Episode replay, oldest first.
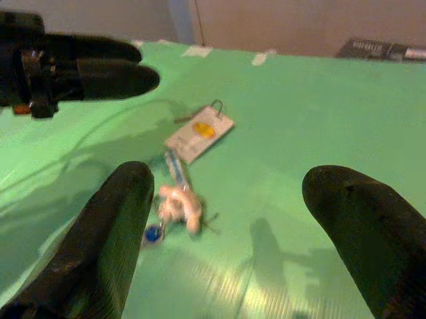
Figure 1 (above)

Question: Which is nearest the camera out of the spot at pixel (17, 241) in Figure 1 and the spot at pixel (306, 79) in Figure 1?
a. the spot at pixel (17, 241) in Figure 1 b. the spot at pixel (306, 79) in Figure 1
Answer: a.

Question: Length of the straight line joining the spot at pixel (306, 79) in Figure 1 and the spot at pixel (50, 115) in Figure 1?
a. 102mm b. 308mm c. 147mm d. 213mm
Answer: b.

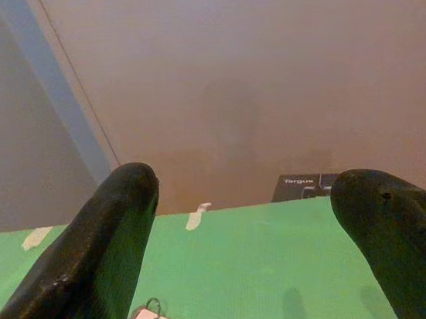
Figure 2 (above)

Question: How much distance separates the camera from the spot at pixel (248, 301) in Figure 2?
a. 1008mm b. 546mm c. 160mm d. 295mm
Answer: d.

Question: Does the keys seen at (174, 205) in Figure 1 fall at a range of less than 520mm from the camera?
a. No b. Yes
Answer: b.

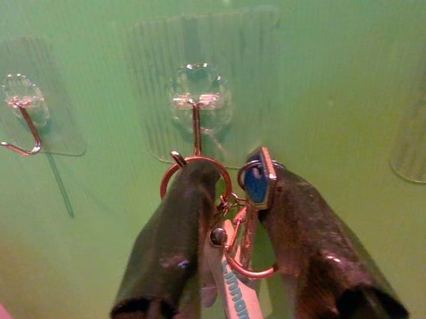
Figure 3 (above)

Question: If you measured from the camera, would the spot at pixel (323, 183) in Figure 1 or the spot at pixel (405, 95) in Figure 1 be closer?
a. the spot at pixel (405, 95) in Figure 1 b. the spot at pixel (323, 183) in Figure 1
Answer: b.

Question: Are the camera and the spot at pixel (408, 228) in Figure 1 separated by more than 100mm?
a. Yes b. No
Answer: b.

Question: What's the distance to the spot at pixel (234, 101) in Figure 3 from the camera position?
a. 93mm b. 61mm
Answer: a.

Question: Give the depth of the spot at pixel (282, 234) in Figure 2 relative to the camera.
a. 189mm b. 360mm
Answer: b.

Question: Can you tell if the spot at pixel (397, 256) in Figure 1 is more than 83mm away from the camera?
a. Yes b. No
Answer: b.

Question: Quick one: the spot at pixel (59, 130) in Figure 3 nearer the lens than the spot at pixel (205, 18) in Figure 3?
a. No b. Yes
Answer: a.

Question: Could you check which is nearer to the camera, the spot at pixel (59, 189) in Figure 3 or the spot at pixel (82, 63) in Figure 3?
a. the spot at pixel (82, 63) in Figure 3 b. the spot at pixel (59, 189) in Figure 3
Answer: a.

